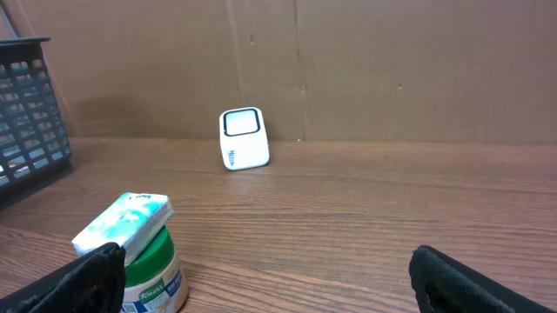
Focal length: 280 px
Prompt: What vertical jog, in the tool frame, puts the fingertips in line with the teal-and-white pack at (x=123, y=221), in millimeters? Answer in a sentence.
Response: The up/down offset of the teal-and-white pack at (x=123, y=221) from the tool axis, in the end effector's frame, is 88 millimetres down.

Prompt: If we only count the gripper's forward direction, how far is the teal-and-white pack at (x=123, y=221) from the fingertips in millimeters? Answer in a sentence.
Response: Ignoring sideways offset, the teal-and-white pack at (x=123, y=221) is ahead of the fingertips along the approach axis by 133 millimetres.

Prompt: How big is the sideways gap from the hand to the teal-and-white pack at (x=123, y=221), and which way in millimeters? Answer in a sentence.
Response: Centering the tool tip on the teal-and-white pack at (x=123, y=221) calls for a sideways translation of 138 millimetres to the left.

